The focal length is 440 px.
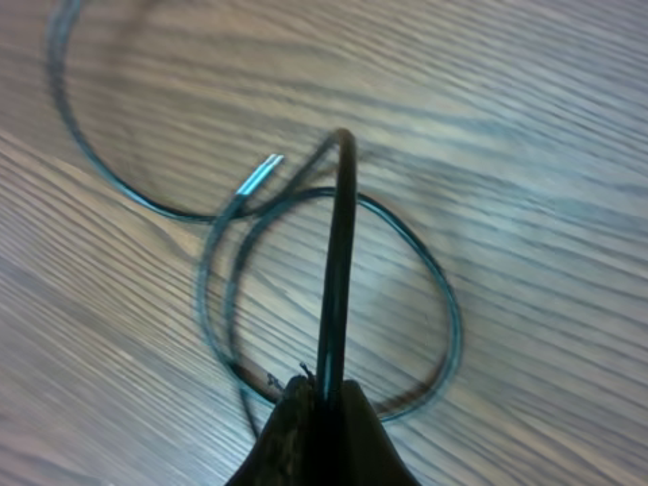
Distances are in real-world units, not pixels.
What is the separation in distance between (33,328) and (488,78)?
0.986ft

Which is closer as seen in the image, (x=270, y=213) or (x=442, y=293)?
(x=442, y=293)

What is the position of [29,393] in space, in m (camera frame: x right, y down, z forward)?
(-0.187, 0.095, 0.280)

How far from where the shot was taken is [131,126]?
0.834 ft

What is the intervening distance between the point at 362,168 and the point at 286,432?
171mm

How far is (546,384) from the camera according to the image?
204 mm

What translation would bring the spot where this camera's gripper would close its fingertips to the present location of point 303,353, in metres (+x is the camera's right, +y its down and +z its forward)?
(-0.013, 0.024, 0.138)

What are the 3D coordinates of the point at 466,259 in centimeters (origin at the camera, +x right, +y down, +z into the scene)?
(6.9, 0.8, 21.1)

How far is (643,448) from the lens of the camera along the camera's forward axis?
0.19 metres

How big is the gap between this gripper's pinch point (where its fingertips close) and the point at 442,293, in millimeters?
132

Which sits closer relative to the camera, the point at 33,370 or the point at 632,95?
the point at 632,95

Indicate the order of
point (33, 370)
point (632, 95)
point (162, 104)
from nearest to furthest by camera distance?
point (632, 95)
point (162, 104)
point (33, 370)

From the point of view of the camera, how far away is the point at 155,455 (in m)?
0.26

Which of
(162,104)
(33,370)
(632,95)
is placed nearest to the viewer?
(632,95)

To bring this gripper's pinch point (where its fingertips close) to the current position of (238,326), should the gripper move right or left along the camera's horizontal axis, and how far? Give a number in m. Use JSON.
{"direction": "left", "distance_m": 0.049}

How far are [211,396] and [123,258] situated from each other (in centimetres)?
9.5

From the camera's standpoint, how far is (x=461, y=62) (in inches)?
8.20

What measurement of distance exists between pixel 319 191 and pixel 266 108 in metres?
0.05

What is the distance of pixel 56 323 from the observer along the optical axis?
272 millimetres

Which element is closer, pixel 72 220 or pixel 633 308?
pixel 633 308

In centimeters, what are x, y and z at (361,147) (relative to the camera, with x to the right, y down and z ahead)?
(1.9, -4.8, 22.2)

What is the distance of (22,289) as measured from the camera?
278mm

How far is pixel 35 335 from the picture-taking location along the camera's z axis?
0.28m

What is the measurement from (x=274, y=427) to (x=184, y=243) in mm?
194

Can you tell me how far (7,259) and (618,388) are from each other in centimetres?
35.0

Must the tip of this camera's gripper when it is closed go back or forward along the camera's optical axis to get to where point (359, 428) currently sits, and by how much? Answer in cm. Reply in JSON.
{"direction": "back", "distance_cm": 2.7}

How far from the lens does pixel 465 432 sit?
21.4cm
